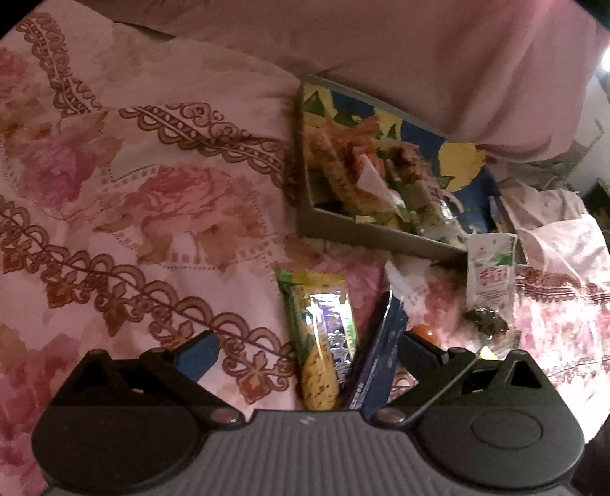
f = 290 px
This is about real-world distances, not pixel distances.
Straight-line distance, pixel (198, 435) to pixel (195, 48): 42.4 cm.
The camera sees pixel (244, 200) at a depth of 22.9 cm.
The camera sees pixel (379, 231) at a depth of 24.3 cm.
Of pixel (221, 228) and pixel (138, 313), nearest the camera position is pixel (138, 313).
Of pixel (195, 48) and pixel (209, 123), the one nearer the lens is pixel (209, 123).
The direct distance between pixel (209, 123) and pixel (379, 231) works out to 18.3 cm.
